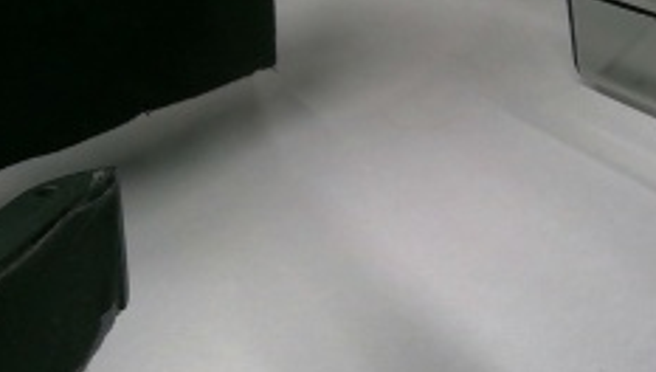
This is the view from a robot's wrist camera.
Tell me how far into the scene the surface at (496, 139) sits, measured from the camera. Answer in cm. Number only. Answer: 19.9
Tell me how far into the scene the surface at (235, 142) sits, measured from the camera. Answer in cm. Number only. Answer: 24.7
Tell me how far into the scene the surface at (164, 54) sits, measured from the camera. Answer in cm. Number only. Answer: 20.3
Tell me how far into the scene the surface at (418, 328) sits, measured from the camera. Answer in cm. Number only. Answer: 17.4
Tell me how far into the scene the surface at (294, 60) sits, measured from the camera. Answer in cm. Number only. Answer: 26.2
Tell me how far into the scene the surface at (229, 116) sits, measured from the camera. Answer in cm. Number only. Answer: 25.6
